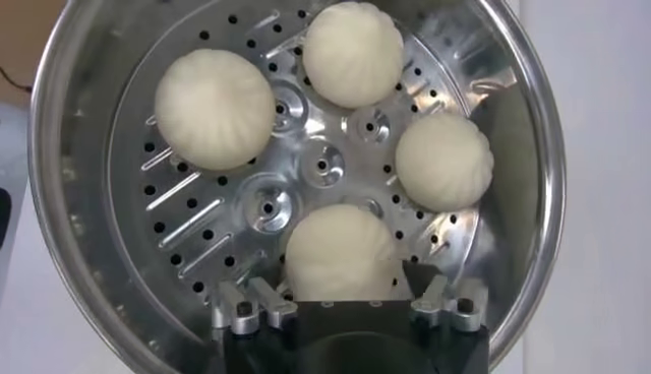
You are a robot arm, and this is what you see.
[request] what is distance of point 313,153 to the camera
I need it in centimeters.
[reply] The z-distance from the camera to point 313,153 is 24.8 cm.
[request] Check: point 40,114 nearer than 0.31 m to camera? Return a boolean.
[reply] true
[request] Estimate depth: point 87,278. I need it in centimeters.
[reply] Relative to the camera, point 87,278 sits at a depth of 14.3 cm.
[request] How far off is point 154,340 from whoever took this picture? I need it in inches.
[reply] Along the camera's viewing axis, point 154,340 is 7.4 in out.
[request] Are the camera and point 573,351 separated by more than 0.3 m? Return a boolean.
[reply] true
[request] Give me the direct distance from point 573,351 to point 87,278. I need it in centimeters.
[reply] The Euclidean distance from point 573,351 to point 87,278 measures 48.5 cm.
